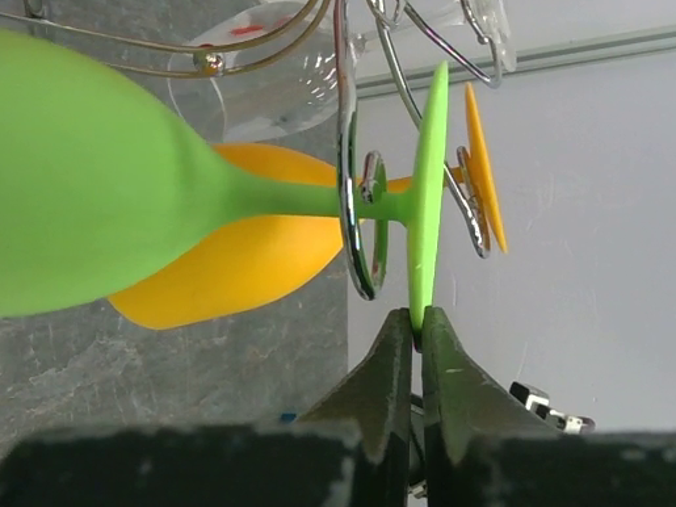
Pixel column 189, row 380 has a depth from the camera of 57 centimeters.
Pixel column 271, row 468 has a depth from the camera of 3 centimeters.
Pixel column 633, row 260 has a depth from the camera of 76 centimeters.
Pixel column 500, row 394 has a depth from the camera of 9 centimeters.
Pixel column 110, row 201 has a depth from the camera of 13 centimeters.
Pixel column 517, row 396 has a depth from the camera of 51 centimeters.
